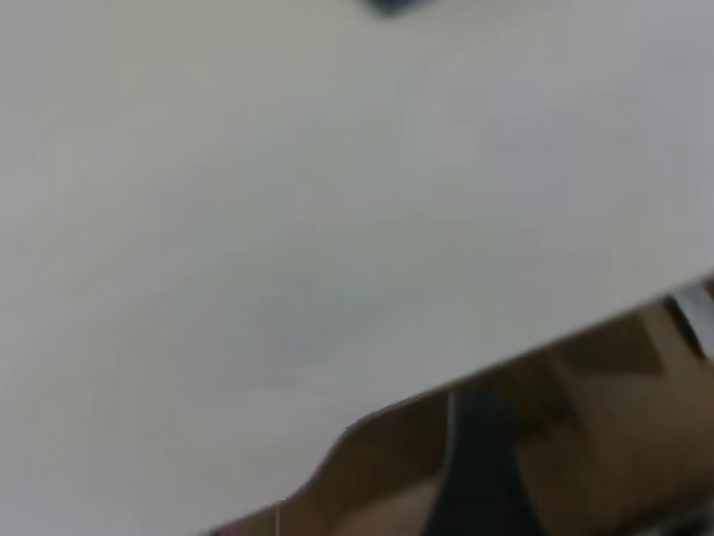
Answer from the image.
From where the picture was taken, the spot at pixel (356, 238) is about 0.395 m away.
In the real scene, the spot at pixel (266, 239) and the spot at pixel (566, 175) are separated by 0.176 m, point to point.
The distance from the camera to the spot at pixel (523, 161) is 0.398 m.
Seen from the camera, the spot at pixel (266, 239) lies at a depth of 0.401 m.
